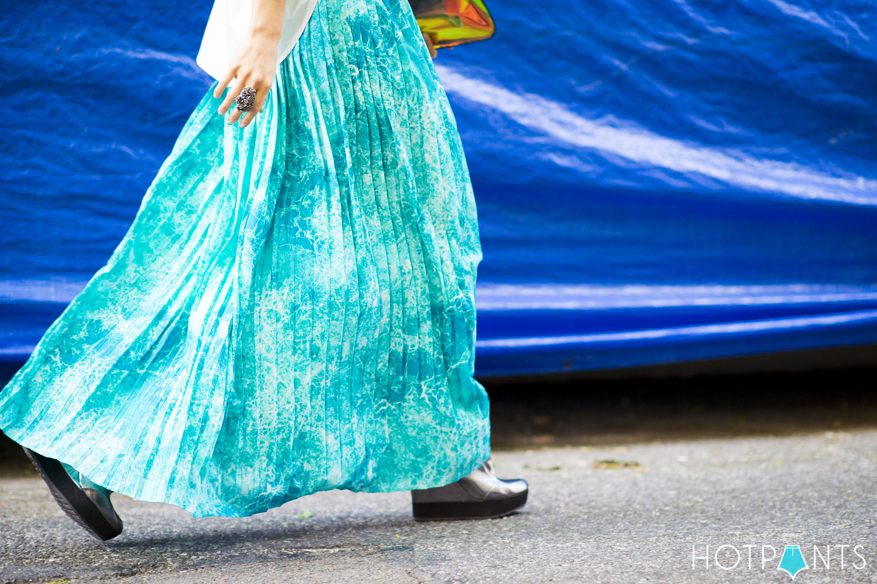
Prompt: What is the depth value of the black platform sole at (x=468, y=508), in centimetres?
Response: 205 centimetres

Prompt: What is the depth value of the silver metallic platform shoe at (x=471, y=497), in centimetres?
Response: 205 centimetres

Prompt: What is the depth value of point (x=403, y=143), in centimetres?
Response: 194 centimetres

